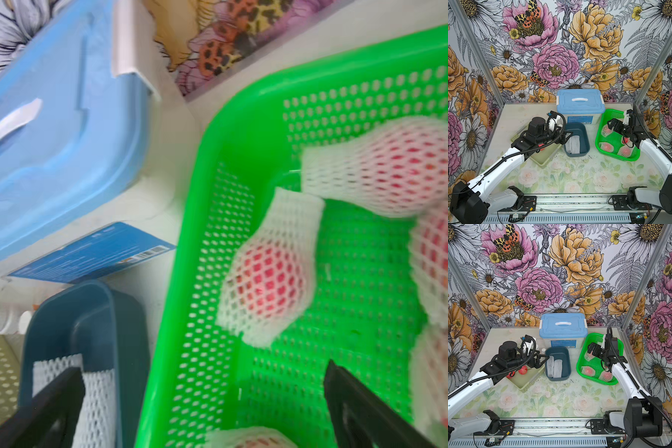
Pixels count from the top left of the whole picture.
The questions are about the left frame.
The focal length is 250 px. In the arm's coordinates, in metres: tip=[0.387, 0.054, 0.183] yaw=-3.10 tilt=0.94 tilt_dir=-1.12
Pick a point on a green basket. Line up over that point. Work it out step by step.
Green basket: at (201, 193)
Where the gripper would land: (292, 354)
Gap right in the picture ≈ -0.045 m
Gap up in the picture ≈ 0.124 m
Picture right, in the arm's axes = (cos(yaw), sin(yaw)) = (cos(-3.10), sin(-3.10)) = (-0.999, -0.042)
Picture up, in the arm's axes = (-sin(yaw), cos(yaw)) = (0.042, -0.999)
Move = gap right * picture right + gap up * picture up = -0.045 * (-0.999, -0.042) + 0.124 * (0.042, -0.999) = (0.050, -0.122) m
Target = tip + move = (0.387, 0.054) + (0.050, -0.122) = (0.437, -0.068) m
Distance to move = sqrt(0.050^2 + (-0.122)^2) = 0.132 m
Lined up already (within 0.02 m)? 0.132 >= 0.02, so no
